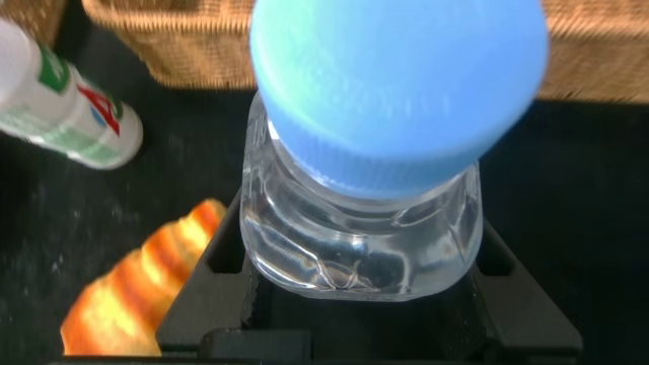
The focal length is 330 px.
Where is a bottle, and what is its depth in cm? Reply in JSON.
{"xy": [59, 113], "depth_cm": 17.8}
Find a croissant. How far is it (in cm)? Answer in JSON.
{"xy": [120, 307], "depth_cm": 17.1}
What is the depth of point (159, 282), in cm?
17.7
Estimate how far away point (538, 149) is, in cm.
21.0
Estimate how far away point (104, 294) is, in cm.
17.8
